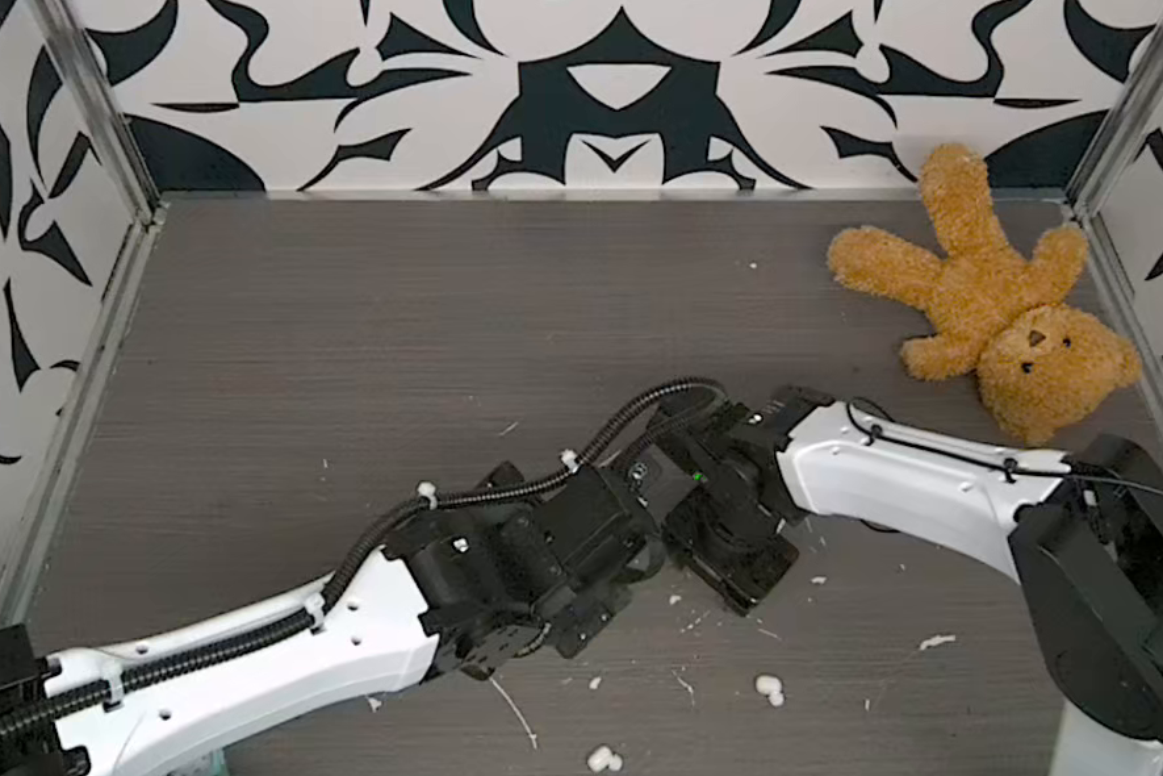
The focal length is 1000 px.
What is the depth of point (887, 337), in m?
1.102
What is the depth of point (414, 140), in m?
1.218
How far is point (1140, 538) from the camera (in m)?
0.543
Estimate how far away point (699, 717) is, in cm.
85.3
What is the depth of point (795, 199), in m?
1.285
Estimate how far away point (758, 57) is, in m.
1.140
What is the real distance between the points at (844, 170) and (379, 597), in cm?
92.4
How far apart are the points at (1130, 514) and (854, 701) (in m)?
0.398
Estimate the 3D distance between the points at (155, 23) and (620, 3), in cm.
50.9
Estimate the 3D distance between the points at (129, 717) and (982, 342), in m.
0.881
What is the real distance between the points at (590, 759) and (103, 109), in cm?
88.1
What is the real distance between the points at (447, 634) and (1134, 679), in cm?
34.2
